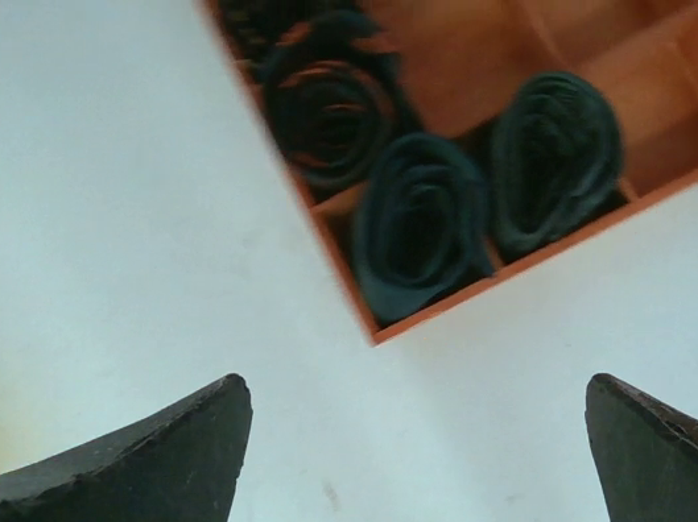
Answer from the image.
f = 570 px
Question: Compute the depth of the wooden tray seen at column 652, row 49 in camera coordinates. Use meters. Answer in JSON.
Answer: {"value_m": 0.354}

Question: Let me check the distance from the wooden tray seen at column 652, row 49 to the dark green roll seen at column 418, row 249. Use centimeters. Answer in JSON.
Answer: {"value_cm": 20.0}

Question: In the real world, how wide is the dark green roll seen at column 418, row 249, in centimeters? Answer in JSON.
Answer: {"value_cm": 8.2}

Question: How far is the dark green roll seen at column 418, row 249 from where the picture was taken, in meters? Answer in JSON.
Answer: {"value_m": 0.319}

